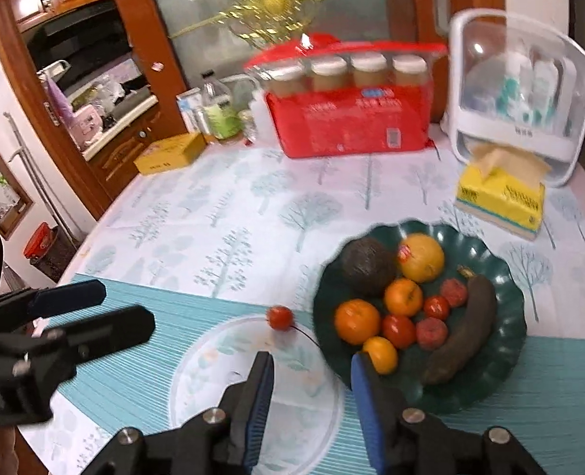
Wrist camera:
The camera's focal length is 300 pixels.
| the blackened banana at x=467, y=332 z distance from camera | 23 cm. |
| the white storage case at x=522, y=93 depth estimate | 34 cm. |
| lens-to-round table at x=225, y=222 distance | 47 cm. |
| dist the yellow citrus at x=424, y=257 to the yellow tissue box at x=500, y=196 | 16 cm. |
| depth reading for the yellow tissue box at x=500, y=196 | 32 cm. |
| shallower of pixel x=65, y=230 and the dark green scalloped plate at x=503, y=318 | The dark green scalloped plate at x=503, y=318. |
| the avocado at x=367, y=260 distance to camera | 29 cm. |
